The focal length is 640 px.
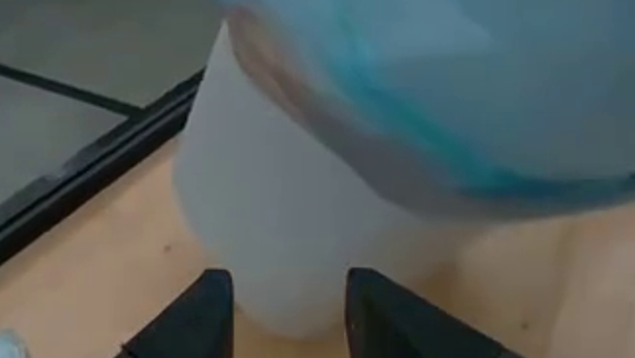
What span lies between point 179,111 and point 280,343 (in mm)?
274

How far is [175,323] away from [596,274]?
0.431 metres

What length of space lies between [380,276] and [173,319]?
3.8cm

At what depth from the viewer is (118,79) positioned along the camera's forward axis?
233.6 cm

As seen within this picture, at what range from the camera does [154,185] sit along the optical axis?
0.506 metres

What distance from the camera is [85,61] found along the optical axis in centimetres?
244.6

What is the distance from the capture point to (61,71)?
7.786 ft

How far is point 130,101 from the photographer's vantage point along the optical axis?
7.258 ft

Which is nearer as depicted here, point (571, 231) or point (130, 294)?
point (130, 294)

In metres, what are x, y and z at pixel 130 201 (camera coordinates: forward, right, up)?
(0.487, -0.147, -0.018)

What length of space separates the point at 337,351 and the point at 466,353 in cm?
31.5

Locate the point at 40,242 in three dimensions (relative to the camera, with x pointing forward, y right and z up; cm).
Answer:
(44.0, -20.1, -4.6)

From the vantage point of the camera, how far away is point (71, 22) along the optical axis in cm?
275.3

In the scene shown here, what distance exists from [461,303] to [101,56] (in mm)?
2367

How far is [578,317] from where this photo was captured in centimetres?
42.2

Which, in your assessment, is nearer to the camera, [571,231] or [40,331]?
[40,331]

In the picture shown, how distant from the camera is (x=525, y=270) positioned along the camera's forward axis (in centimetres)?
45.5

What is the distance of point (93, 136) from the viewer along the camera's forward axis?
200.5cm

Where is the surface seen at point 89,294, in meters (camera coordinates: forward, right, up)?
(0.402, -0.150, -0.076)

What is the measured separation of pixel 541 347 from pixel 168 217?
26.7cm
